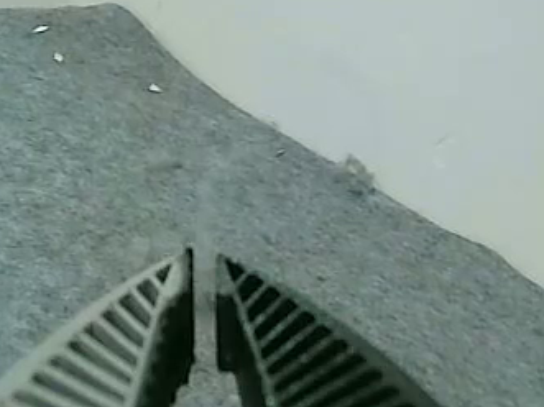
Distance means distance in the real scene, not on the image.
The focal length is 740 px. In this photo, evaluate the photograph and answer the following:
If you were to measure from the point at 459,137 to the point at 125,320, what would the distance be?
16.00 inches

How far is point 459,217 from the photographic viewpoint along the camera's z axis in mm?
509

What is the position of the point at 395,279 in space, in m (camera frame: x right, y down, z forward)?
(0.060, 0.037, 0.365)

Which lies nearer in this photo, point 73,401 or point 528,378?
point 73,401

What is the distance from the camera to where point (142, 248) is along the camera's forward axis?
30.8 centimetres

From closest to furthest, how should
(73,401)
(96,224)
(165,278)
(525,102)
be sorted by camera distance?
(73,401), (165,278), (96,224), (525,102)

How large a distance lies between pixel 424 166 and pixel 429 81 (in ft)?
0.198

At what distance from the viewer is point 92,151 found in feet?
1.141

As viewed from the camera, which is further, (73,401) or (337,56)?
(337,56)

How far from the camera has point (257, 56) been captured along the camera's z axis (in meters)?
0.557

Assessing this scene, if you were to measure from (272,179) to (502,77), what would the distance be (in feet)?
0.583

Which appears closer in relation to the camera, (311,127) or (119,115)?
(119,115)

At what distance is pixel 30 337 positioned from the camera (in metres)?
0.261

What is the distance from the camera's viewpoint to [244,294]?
0.123 m

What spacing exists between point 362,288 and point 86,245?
13.0 centimetres

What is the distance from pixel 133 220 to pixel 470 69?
0.843ft

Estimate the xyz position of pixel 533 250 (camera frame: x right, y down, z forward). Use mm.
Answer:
(171, 31, 488)

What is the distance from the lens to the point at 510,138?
470 mm

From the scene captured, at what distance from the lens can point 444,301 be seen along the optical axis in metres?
0.369

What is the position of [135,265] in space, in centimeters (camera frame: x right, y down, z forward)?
(-5.5, 2.5, 30.4)

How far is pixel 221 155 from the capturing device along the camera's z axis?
0.381 metres

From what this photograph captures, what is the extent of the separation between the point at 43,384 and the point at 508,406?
28.4 centimetres

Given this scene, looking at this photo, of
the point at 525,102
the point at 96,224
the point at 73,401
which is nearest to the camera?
the point at 73,401
